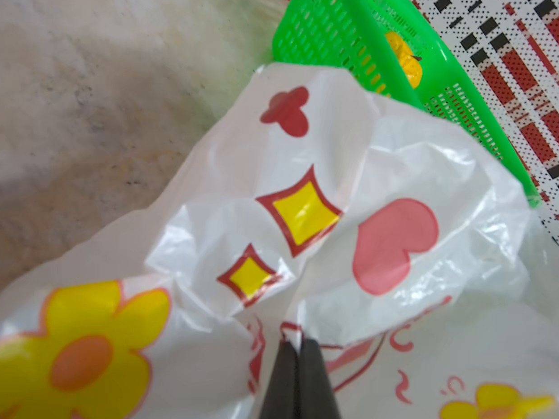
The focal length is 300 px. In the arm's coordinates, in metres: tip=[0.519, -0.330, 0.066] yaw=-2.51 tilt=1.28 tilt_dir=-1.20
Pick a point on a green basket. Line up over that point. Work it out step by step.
Green basket: at (347, 3)
Spot straight below the gripper: (216, 382)
Error right in the image: about 0.003 m
Error up in the image: about 0.177 m
Image right, in the arm's axes = (cos(yaw), sin(yaw)) = (cos(-2.51), sin(-2.51)) = (-0.807, -0.590)
Image up, in the arm's axes = (-sin(yaw), cos(yaw)) = (0.590, -0.807)
Move = error right * image right + error up * image up = 0.003 * (-0.807, -0.590) + 0.177 * (0.590, -0.807) = (0.102, -0.145) m
New position = tip + move = (0.519, -0.330) + (0.102, -0.145) = (0.621, -0.475) m
Length of the move = sqrt(0.102^2 + (-0.145)^2) = 0.177 m
Lined up before the move (within 0.02 m)? 0.177 >= 0.02, so no
